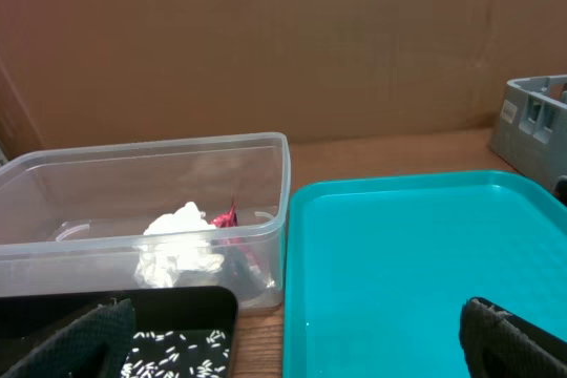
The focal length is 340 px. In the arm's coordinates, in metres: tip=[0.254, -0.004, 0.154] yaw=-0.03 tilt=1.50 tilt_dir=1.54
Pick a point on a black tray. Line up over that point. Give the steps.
Black tray: at (172, 306)
Spot straight below the gripper: below the picture
Gap right in the picture: about -0.110 m
Gap up in the picture: about 0.124 m
Picture right, in the arm's axes = (cos(yaw), sin(yaw)) = (cos(-0.03), sin(-0.03)) = (1.000, -0.030)
Picture up, in the arm's axes = (-sin(yaw), cos(yaw)) = (0.030, 1.000)
Move = gap right * picture right + gap up * picture up = -0.110 * (1.000, -0.030) + 0.124 * (0.030, 1.000) = (-0.106, 0.127) m
Target = tip + move = (0.254, -0.004) + (-0.106, 0.127) = (0.148, 0.123) m
Length of the move = sqrt((-0.106)^2 + 0.127^2) = 0.165 m
Lined up before the move (within 0.02 m)? 0.165 >= 0.02, so no
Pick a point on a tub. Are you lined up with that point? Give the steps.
Tub: at (121, 156)
Spot straight below the gripper: below the picture
Gap right in the picture: about -0.217 m
Gap up in the picture: about 0.304 m
Picture right, in the arm's axes = (cos(yaw), sin(yaw)) = (cos(-0.03), sin(-0.03)) = (1.000, -0.030)
Picture up, in the arm's axes = (-sin(yaw), cos(yaw)) = (0.030, 1.000)
Move = gap right * picture right + gap up * picture up = -0.217 * (1.000, -0.030) + 0.304 * (0.030, 1.000) = (-0.208, 0.311) m
Target = tip + move = (0.254, -0.004) + (-0.208, 0.311) = (0.046, 0.307) m
Length of the move = sqrt((-0.208)^2 + 0.311^2) = 0.374 m
Lined up (within 0.02 m)? 0.374 >= 0.02, so no
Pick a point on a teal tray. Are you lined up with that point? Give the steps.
Teal tray: at (414, 261)
Spot straight below the gripper: below the picture
Gap right in the picture: about 0.104 m
Gap up in the picture: about 0.190 m
Picture right, in the arm's axes = (cos(yaw), sin(yaw)) = (cos(-0.03), sin(-0.03)) = (1.000, -0.030)
Picture up, in the arm's axes = (-sin(yaw), cos(yaw)) = (0.030, 1.000)
Move = gap right * picture right + gap up * picture up = 0.104 * (1.000, -0.030) + 0.190 * (0.030, 1.000) = (0.110, 0.187) m
Target = tip + move = (0.254, -0.004) + (0.110, 0.187) = (0.364, 0.183) m
Length of the move = sqrt(0.110^2 + 0.187^2) = 0.217 m
Lined up (within 0.02 m)? 0.217 >= 0.02, so no
